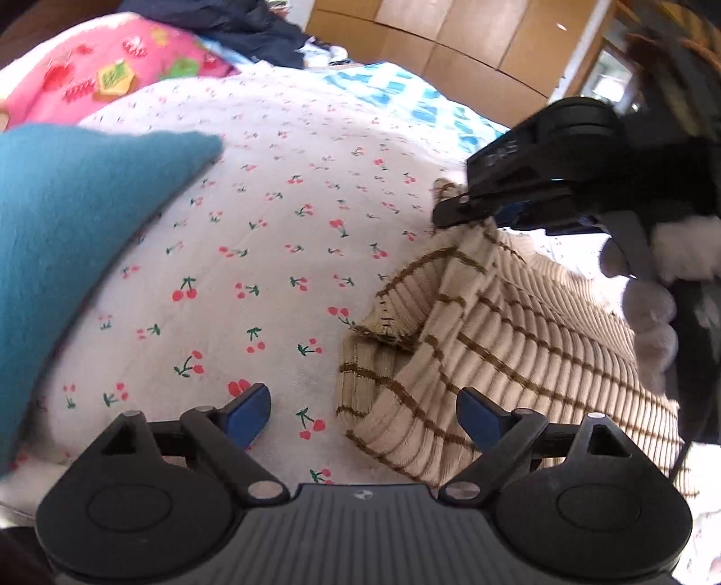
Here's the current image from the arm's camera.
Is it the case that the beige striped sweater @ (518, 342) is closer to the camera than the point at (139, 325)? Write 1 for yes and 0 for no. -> 0
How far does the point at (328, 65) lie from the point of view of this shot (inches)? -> 31.4
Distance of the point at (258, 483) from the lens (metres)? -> 0.061
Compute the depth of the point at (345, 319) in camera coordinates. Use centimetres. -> 19.5
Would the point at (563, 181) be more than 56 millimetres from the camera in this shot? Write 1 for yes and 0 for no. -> 1
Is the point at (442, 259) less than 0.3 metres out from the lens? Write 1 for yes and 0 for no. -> 1
